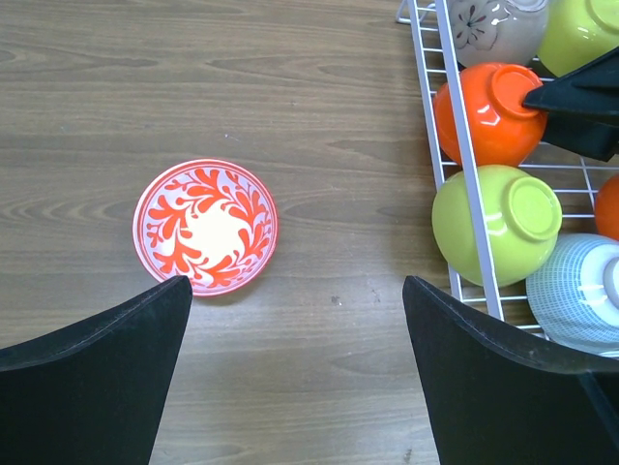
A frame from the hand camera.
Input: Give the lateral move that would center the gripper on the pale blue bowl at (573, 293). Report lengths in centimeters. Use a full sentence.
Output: The lateral offset of the pale blue bowl at (573, 293) from the gripper fingertips is 22.4 centimetres right.
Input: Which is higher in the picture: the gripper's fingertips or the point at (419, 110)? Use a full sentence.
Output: In the picture, the point at (419, 110) appears higher than the gripper's fingertips.
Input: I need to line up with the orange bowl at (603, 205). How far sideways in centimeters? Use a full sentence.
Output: Compared with the fingertips, the orange bowl at (603, 205) sits off to the side by 29.4 centimetres right.
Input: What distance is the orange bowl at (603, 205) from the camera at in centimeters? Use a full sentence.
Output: The distance from the camera to the orange bowl at (603, 205) is 37.0 centimetres.
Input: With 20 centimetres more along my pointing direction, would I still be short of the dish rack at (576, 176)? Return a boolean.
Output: True
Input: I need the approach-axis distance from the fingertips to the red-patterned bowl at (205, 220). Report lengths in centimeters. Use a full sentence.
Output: Along where the gripper points, the separation between its tips and the red-patterned bowl at (205, 220) is 15.4 centimetres.
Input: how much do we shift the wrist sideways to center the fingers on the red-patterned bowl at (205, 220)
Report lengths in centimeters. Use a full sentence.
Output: In the left-right direction, the red-patterned bowl at (205, 220) is displaced from the claw by 9.1 centimetres left.
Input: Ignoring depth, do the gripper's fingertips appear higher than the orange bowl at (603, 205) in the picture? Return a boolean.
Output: False.
